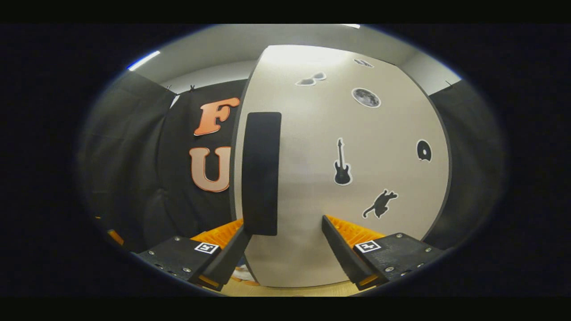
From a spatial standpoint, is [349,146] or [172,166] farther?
[172,166]

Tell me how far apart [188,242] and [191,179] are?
2.514ft

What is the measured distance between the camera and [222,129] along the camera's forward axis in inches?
27.51

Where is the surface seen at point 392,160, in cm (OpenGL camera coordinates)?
(15.8, 0.6, -16.9)

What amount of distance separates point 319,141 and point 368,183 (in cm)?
9.0

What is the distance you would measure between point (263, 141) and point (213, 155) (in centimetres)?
67.3

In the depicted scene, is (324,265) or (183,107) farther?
(183,107)

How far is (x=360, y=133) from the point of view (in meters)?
0.17

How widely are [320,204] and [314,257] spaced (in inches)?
3.47

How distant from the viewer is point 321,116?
0.568 feet

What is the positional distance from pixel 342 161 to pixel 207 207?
76.3cm

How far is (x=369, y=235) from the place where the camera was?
86mm

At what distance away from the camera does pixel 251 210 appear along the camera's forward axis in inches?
4.49

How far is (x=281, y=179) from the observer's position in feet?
0.52

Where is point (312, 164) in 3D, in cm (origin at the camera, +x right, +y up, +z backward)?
(3.1, -0.1, -16.4)

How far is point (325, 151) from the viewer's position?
0.17 m

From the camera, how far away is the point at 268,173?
0.12 m

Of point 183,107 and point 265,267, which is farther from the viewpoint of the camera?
point 183,107

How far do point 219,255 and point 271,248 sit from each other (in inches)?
4.04

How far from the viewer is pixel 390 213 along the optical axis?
0.16 metres

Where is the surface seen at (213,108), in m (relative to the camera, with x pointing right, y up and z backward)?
(-0.421, 0.366, -0.690)
